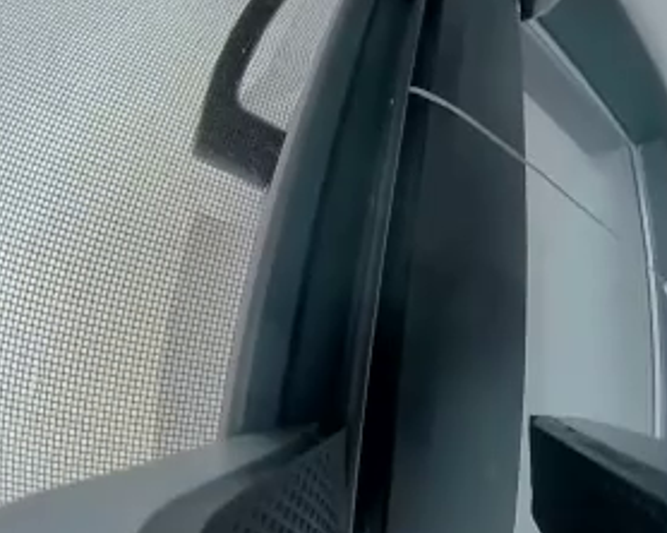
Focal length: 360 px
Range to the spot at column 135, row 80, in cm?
Estimated at 17.1 centimetres.
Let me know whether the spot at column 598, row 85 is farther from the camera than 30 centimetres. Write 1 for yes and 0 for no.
1
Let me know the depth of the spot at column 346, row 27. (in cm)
The spot at column 346, row 27 sits about 14.3 centimetres away.
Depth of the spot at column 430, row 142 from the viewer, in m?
0.146 metres.
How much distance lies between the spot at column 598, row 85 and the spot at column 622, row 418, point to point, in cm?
Somewhere around 58.7 centimetres.
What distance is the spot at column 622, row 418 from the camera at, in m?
0.407 metres, roughly.
